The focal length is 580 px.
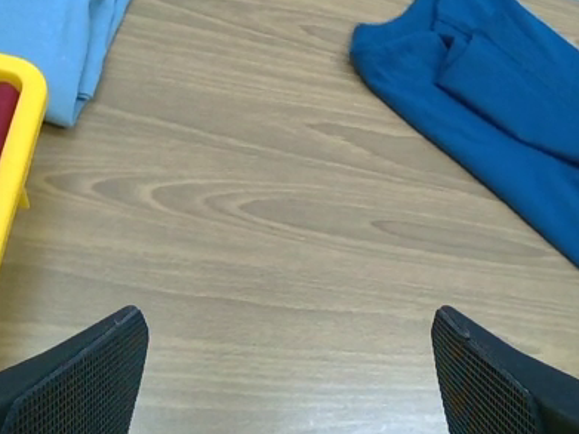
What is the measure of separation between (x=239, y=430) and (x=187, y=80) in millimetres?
241

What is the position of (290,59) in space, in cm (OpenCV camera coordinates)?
(0.1, -12.1, 45.5)

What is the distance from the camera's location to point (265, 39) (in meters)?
0.46

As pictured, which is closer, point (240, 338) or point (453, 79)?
point (240, 338)

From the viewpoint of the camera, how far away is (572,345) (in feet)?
1.36

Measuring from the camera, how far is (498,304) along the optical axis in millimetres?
413

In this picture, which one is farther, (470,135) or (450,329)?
(470,135)

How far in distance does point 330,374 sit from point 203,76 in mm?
227

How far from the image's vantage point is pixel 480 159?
45.6 cm

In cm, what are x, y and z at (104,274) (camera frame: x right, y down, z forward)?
(-10.8, 3.4, 34.2)

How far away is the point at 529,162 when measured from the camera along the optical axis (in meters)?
0.47

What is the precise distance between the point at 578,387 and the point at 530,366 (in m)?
0.01

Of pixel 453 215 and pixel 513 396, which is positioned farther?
pixel 453 215

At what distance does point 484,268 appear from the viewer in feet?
1.39

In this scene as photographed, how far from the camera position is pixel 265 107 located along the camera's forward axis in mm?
429

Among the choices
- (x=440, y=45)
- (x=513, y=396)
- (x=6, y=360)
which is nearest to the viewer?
(x=513, y=396)

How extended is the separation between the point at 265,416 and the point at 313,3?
0.33m

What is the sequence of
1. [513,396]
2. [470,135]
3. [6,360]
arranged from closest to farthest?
1. [513,396]
2. [6,360]
3. [470,135]

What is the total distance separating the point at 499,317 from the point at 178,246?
0.23 m

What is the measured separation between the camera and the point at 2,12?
0.37 m

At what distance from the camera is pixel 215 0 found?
1.506ft

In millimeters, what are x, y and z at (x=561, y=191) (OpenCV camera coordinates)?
(222, -21, 464)

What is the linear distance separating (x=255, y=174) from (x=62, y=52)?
0.14 m
